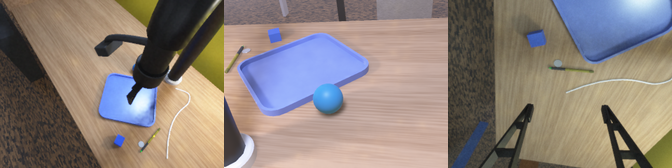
<question>camera to the block located at (x=536, y=38) distance pls
No need to be exact. Reply in plain English.</question>
<answer>That's 37 cm.</answer>
<question>Which one is closer to the lens, the spot at (x=619, y=40) or the spot at (x=468, y=157), in this image? Reply in plain English.</question>
<answer>That's the spot at (x=619, y=40).</answer>
<question>Estimate the real-world distance between the coin located at (x=558, y=63) and the pen located at (x=571, y=69). No need to be exact. Reply in plain English.</question>
<answer>Looks like 4 cm.</answer>
<question>I wonder if the pen located at (x=571, y=69) is further away from the camera than the spot at (x=578, y=165).</question>
<answer>Nope</answer>
<question>Camera-to-coin located at (x=558, y=63) range? No need to be exact. Reply in plain English.</question>
<answer>Estimated at 44 cm.</answer>
